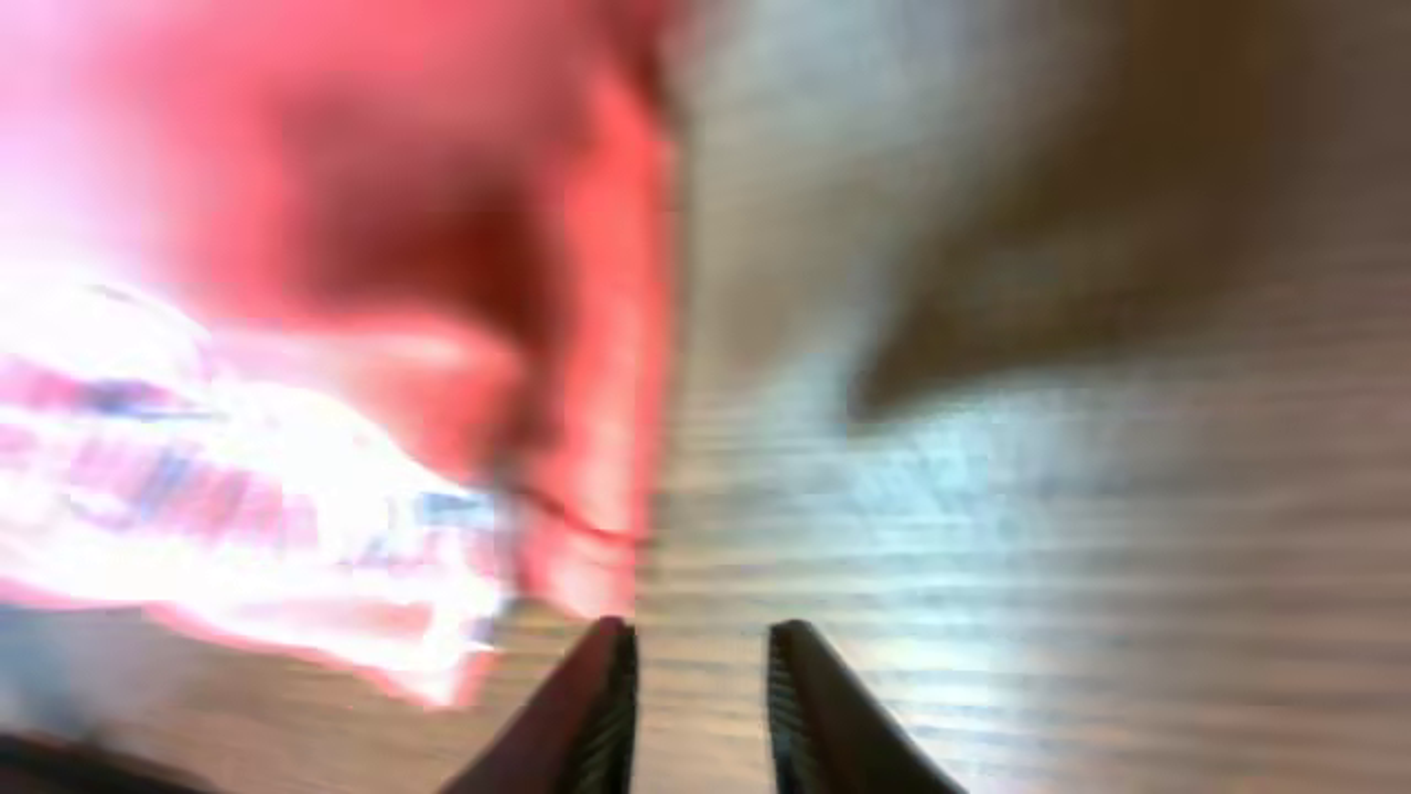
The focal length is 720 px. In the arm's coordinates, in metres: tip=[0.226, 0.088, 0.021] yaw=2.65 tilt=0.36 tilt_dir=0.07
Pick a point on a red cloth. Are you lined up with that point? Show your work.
Red cloth: at (442, 287)
Going straight down, the gripper lands at: (756, 500)
Gap right in the image ≈ -0.049 m
Gap up in the image ≈ 0.034 m
Image right, in the arm's axes = (cos(yaw), sin(yaw)) = (cos(2.65), sin(2.65)) = (-0.882, 0.472)
Image up, in the arm's axes = (-sin(yaw), cos(yaw)) = (-0.472, -0.882)
Move = gap right × image right + gap up × image up = -0.049 × (-0.882, 0.472) + 0.034 × (-0.472, -0.882) = (0.027, -0.053) m
Target = tip + move = (0.226, 0.088) + (0.027, -0.053) = (0.253, 0.035) m
Length of the move = √(0.027² + (-0.053)²) = 0.059 m
Lined up (within 0.02 m)? 0.059 ≥ 0.02, so no
